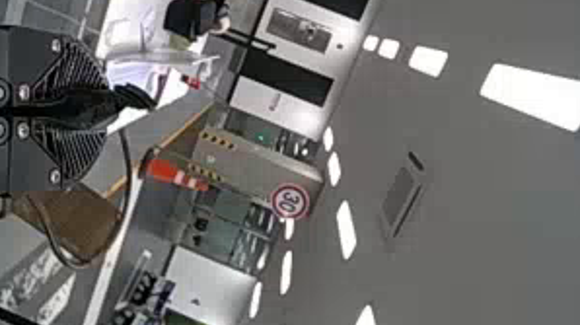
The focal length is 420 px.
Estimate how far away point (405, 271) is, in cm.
341.6
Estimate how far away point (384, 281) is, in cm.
374.7
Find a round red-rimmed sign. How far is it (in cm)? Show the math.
Location: (289, 197)
Edge pixels: (271, 202), (308, 202)
Span in pixels = 308 - 271 = 37 px
True span ≈ 45.8 cm
Distance from the camera = focal length × true span / span in pixels = 420 × 45.8 / 37 = 519.9 cm
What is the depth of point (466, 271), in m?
2.656
